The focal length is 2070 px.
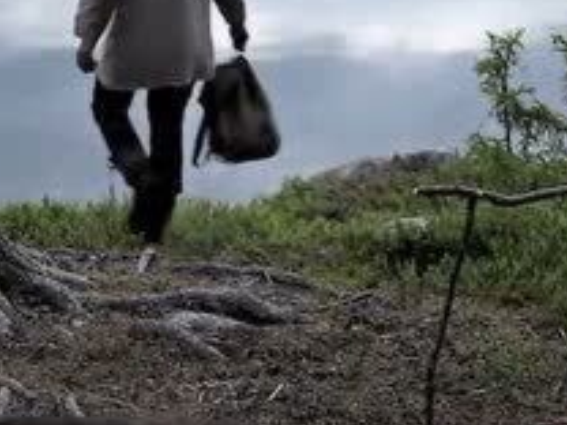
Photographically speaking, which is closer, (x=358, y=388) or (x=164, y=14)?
(x=358, y=388)

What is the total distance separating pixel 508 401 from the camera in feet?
26.3

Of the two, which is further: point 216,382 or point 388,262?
point 388,262

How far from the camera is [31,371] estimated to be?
8.02 m

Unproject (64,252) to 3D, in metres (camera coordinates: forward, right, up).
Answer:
(10.50, -1.12, -0.20)

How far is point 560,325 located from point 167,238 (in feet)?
8.50

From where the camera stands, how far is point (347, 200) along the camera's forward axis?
13990 mm

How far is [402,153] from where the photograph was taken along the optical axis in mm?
16027

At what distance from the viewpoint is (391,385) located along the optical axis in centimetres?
819

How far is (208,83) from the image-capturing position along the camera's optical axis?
10.6 meters

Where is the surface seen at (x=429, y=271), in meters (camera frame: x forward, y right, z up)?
(10.54, 0.74, -0.30)

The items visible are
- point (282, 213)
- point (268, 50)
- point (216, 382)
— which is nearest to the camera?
point (216, 382)

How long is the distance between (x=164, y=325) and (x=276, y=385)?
0.76 metres

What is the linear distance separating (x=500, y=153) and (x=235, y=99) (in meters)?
3.96

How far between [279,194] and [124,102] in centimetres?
389

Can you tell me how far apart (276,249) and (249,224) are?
2.69ft

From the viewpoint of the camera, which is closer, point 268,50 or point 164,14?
point 164,14

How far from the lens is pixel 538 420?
25.4 feet

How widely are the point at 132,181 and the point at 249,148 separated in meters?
0.73

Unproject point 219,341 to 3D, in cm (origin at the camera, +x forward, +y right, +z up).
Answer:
(862, -27, -54)

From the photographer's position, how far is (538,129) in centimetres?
1573

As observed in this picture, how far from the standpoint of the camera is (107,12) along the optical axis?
10.2 m

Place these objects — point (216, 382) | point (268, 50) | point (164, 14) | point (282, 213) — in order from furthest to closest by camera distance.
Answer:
point (268, 50) → point (282, 213) → point (164, 14) → point (216, 382)
